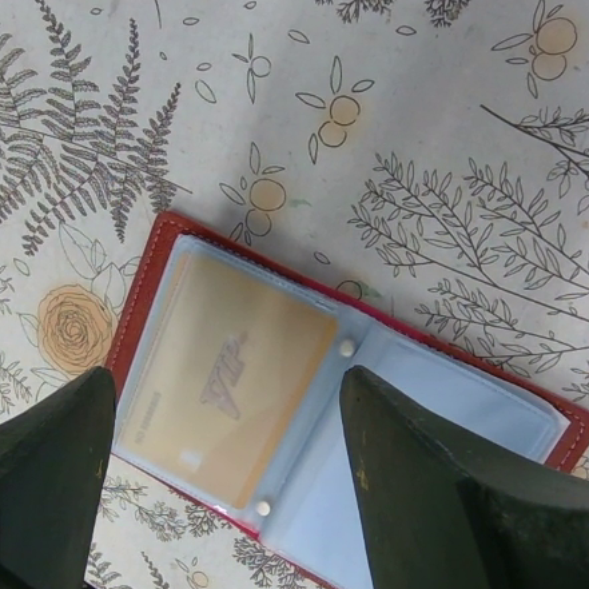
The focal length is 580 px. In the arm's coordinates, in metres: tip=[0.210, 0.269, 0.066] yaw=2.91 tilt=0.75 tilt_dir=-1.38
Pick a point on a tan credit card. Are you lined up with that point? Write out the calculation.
Tan credit card: pixel (242, 341)
Going straight down, the gripper lands at: (282, 333)
Gap right in the picture ≈ -0.014 m
Gap up in the picture ≈ -0.003 m
Picture right, in the arm's axes = (cos(yaw), sin(yaw)) = (cos(2.91), sin(2.91)) = (-0.973, 0.230)
Picture up, in the arm's axes = (-sin(yaw), cos(yaw)) = (-0.230, -0.973)
Move = gap right × picture right + gap up × picture up = -0.014 × (-0.973, 0.230) + (-0.003) × (-0.230, -0.973) = (0.014, 0.000) m
New position = tip + move = (0.210, 0.269) + (0.014, 0.000) = (0.224, 0.269) m
Length of the move = √(0.014² + 0.000²) = 0.014 m
Lined up (within 0.02 m)? 0.014 < 0.02, so yes
